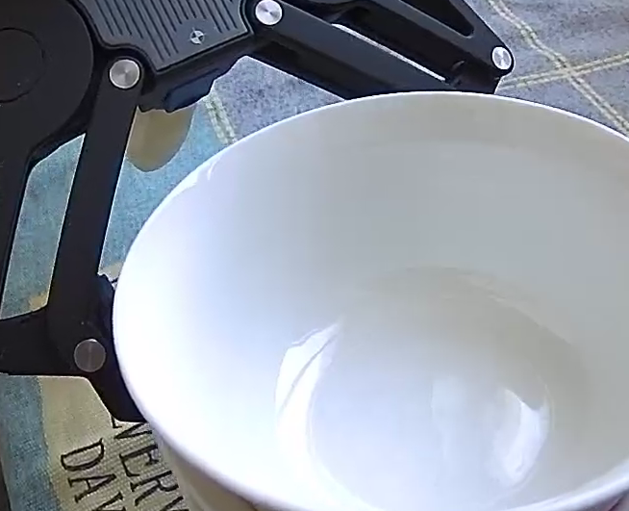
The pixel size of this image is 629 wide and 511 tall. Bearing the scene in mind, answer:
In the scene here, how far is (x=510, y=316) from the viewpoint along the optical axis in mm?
149

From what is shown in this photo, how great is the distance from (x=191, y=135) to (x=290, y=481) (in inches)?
8.15

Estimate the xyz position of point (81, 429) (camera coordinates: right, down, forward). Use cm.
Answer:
(-7.6, 5.3, 21.6)

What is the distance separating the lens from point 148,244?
12.5 centimetres

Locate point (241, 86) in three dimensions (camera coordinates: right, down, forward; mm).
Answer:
(-35, -79, 327)

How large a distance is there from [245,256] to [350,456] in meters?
0.045

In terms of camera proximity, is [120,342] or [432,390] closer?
[120,342]

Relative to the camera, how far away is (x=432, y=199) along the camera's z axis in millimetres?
156

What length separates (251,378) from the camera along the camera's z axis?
0.140m

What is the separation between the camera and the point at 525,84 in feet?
1.008

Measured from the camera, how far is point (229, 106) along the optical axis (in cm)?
31.7

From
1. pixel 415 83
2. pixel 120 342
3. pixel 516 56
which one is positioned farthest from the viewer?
pixel 516 56

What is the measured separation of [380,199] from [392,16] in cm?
5.9

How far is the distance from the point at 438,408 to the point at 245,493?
0.214 feet

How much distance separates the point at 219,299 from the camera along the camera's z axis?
13.8cm

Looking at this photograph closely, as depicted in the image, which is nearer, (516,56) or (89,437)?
(89,437)

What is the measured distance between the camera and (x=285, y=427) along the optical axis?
0.139 metres

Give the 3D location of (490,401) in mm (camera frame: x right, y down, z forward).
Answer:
(35, 29, 139)

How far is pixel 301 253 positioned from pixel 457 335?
0.038 meters

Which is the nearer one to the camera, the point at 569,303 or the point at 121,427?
the point at 569,303

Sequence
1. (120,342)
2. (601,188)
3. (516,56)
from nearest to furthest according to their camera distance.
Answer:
(120,342), (601,188), (516,56)

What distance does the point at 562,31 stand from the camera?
1.106 ft

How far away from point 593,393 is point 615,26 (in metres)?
0.275
